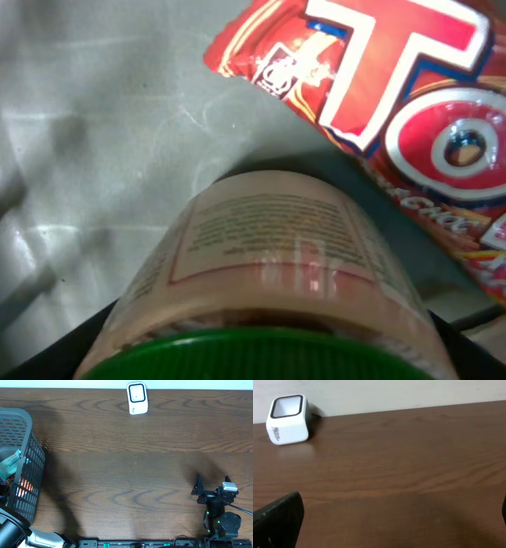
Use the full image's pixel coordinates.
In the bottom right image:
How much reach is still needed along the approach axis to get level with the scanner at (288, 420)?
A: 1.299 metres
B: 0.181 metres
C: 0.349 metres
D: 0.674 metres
C
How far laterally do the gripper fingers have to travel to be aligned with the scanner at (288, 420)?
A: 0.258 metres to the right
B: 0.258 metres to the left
B
